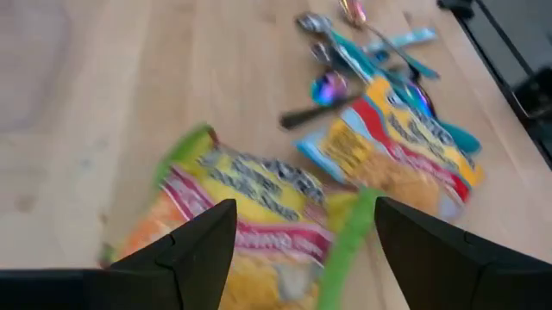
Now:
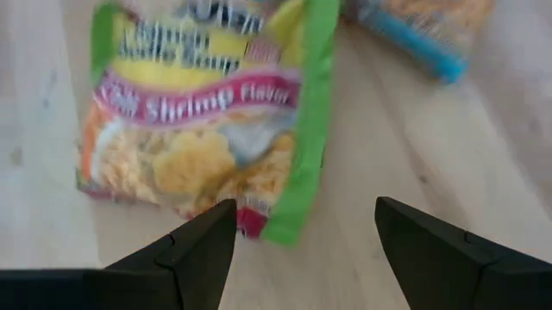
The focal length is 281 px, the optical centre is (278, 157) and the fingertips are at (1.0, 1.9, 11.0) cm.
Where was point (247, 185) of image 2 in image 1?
out of view
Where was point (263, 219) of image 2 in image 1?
out of view
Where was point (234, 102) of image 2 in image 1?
[289, 247]
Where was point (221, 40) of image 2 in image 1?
[290, 195]
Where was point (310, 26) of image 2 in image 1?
[356, 213]
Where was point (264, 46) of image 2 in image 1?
[318, 211]
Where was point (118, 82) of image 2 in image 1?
[202, 195]
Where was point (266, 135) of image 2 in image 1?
[303, 281]
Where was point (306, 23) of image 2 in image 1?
[354, 211]
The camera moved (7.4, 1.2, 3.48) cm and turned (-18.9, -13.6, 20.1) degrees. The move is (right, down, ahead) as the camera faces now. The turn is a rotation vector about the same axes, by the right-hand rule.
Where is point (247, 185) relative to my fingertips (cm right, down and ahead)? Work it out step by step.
Match in image 1: out of view, so can't triangulate
Depth by eye ≈ 13.2 cm
Right of the camera = (x - centre x) · depth / focal length = (247 - 278) · 13.2 / 281 = -1.5 cm
Down from the camera = (y - centre y) · depth / focal length = (185 - 157) · 13.2 / 281 = 1.3 cm
Offset = (right, down, depth) - fingertips = (-1.5, 1.3, 13.2) - (1.0, 1.9, 11.0) = (-2.5, -0.6, 2.2) cm
Between the fingers? no
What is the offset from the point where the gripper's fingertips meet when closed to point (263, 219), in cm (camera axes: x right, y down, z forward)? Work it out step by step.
Match in image 1: out of view, so can't triangulate
Depth by eye ≈ 13.0 cm
Right of the camera = (x - centre x) · depth / focal length = (263 - 278) · 13.0 / 281 = -0.7 cm
Down from the camera = (y - centre y) · depth / focal length = (219 - 157) · 13.0 / 281 = 2.9 cm
Offset = (right, down, depth) - fingertips = (-0.7, 2.9, 13.0) - (1.0, 1.9, 11.0) = (-1.7, 1.0, 2.0) cm
Between the fingers? no
